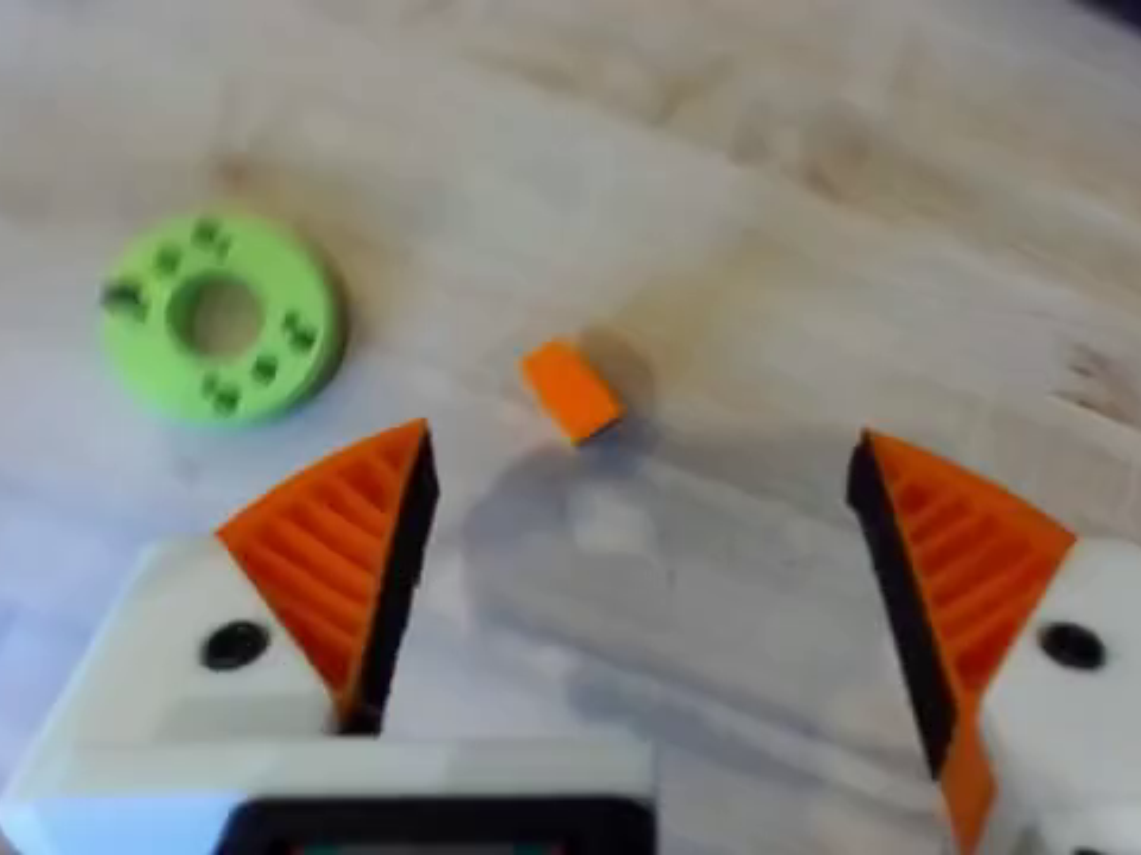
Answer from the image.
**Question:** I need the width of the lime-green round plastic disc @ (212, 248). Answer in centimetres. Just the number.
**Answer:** 9.0

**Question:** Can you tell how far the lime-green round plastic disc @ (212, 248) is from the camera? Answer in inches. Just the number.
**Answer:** 13.5

